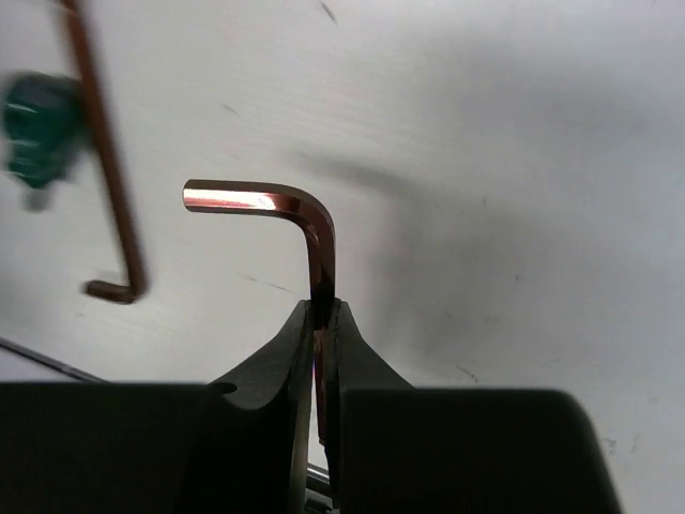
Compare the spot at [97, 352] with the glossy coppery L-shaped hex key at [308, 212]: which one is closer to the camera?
glossy coppery L-shaped hex key at [308, 212]
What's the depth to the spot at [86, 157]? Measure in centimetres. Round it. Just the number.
23
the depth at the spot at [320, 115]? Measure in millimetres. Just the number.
182
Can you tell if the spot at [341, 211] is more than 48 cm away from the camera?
nope
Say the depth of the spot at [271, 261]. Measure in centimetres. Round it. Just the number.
23
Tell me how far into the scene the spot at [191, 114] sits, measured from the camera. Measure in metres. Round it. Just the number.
0.20
